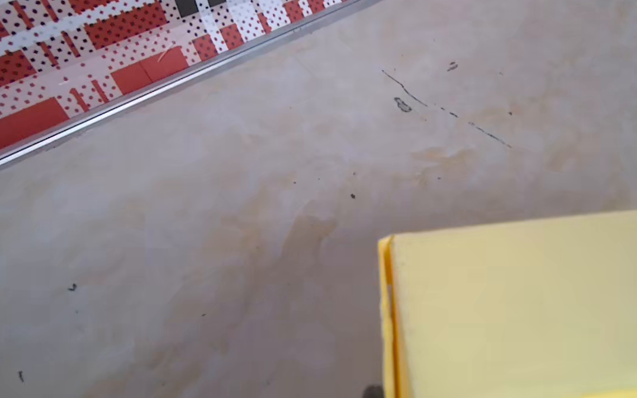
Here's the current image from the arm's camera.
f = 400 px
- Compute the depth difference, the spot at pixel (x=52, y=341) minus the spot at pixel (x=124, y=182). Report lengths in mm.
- About -68 millimeters.
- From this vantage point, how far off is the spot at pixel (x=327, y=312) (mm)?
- 247 millimeters.
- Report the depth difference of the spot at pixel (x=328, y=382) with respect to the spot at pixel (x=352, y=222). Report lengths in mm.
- Roughly -60 millimeters.
